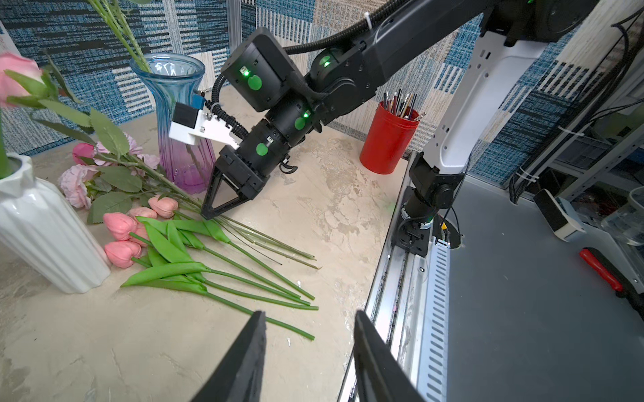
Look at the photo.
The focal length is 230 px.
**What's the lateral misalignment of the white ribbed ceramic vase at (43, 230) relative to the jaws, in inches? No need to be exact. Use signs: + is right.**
-11

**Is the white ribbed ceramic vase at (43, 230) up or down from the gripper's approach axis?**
down

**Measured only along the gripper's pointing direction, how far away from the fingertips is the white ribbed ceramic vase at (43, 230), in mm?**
131

